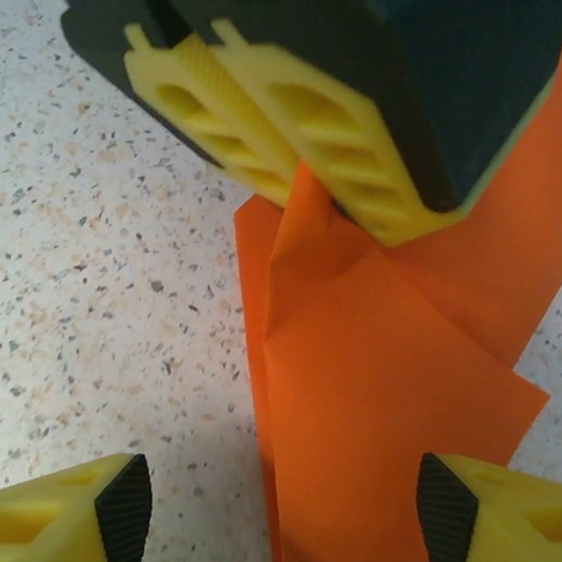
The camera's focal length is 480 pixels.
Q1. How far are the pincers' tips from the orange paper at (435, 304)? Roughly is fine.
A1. Approximately 7 cm

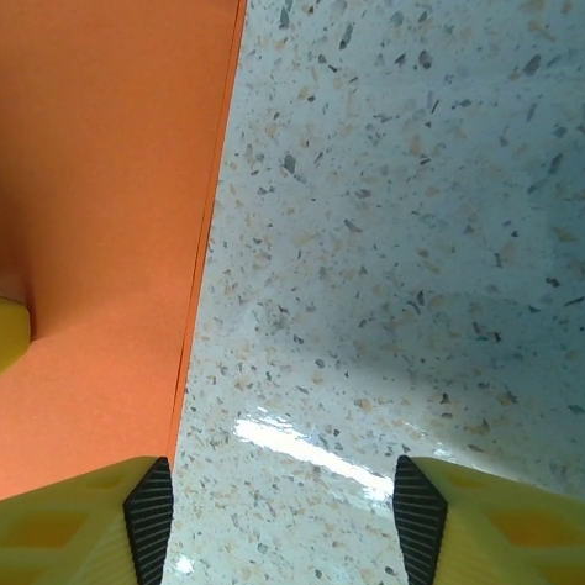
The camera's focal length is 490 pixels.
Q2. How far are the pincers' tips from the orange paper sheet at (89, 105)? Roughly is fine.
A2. Approximately 11 cm

